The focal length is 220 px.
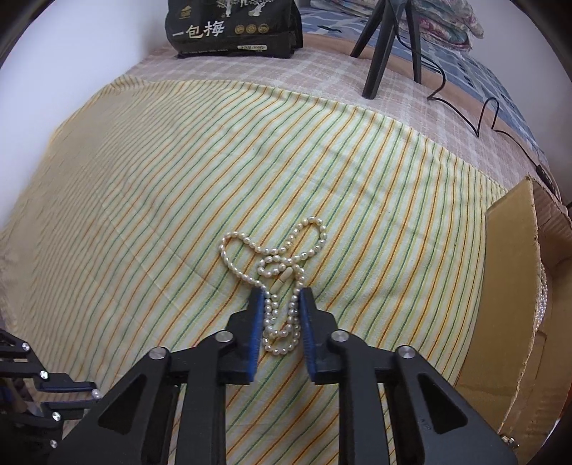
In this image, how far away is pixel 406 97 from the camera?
7.74 inches

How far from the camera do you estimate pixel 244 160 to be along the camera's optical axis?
155 millimetres

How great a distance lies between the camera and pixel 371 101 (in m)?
0.190

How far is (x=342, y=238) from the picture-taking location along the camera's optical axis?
5.11 inches

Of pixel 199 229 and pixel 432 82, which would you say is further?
pixel 432 82

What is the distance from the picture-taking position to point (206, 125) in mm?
174

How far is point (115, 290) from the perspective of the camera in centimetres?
12.2

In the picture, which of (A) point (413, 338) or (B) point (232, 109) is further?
(B) point (232, 109)

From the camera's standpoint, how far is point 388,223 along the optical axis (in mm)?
132

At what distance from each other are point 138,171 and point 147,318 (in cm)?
12.5

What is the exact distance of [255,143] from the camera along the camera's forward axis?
0.162m

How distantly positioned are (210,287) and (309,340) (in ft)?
0.224

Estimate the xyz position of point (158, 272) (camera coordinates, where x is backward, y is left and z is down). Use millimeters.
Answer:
(-125, 79, 22)

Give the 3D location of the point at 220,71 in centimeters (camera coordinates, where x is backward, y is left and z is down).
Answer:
(-22.2, 8.0, -21.9)

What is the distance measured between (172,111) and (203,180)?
0.118 meters

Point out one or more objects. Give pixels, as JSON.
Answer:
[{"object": "necklace", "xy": [275, 272]}]

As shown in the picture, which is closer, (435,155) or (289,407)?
(289,407)

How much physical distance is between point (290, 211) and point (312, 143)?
0.062 metres
